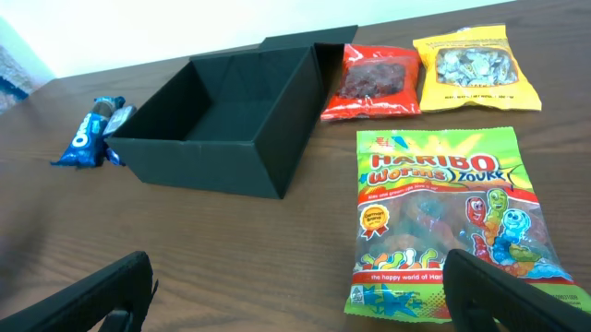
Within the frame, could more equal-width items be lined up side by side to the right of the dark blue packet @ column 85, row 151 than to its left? yes
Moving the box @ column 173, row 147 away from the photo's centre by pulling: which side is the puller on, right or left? left
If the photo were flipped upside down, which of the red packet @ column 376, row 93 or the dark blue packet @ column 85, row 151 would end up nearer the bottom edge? the red packet
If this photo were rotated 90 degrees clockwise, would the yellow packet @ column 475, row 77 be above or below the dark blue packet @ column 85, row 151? below
